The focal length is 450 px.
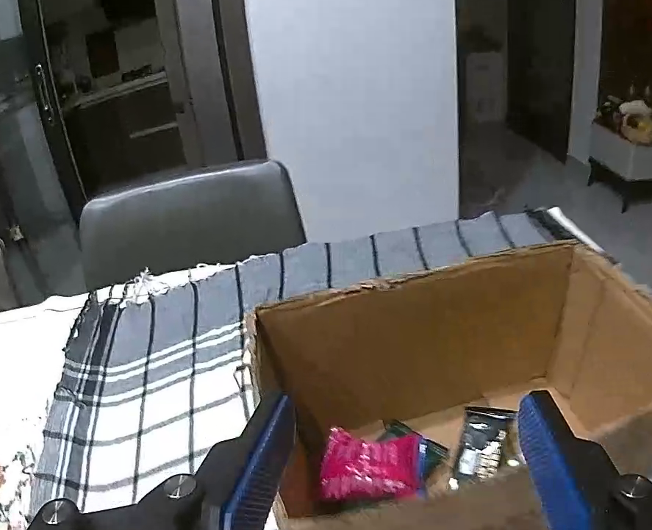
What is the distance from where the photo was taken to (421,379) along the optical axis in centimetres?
32.9

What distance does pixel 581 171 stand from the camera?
91.46 inches

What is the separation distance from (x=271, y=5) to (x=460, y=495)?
4.098 ft

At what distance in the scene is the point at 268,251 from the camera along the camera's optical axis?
2.139 feet

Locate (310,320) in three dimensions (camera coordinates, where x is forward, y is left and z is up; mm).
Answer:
(280, 10, -34)

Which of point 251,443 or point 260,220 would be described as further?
point 260,220

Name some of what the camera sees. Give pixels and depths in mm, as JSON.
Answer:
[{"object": "dark packet", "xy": [482, 443], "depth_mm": 295}, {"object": "open cardboard box", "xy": [448, 328], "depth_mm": 304}, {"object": "pink packet", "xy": [367, 464], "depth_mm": 280}, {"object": "checked cloth", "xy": [153, 371], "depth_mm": 467}]

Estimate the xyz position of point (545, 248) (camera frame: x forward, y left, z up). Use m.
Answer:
(0.283, -0.149, 0.013)

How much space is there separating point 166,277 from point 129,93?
9.318ft

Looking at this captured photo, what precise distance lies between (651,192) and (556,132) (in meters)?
0.77

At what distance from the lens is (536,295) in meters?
0.30

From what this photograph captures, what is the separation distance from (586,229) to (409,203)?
3.331 feet

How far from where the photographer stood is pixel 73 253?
156.4 centimetres

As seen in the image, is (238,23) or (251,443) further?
(238,23)

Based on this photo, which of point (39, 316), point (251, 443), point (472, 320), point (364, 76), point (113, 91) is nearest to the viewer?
point (251, 443)

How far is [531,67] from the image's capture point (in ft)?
8.85

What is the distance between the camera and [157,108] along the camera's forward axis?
2938 mm

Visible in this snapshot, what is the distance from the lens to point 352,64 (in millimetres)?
1201
